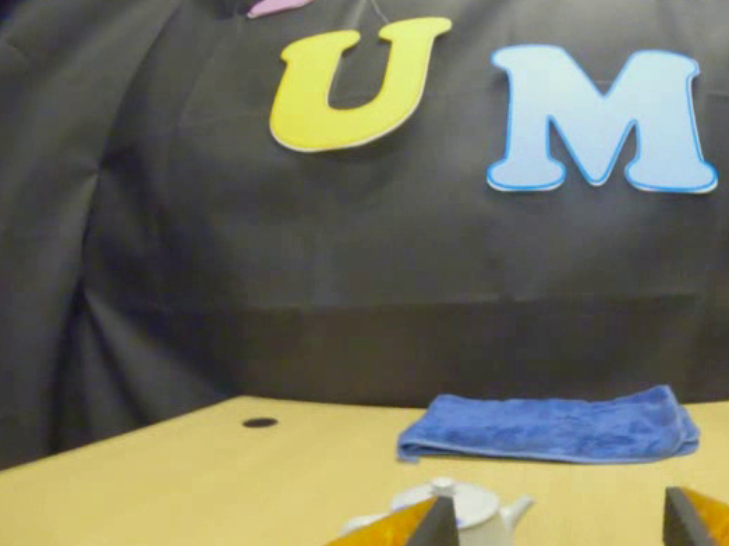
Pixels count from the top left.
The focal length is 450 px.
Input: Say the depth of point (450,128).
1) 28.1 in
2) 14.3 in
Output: 1
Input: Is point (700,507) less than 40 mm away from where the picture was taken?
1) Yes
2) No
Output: 2
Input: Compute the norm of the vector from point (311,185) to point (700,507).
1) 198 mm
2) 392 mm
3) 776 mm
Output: 3
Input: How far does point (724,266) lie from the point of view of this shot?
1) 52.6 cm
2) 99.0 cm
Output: 1
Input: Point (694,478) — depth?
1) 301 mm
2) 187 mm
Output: 1
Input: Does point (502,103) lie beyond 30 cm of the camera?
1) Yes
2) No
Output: 1
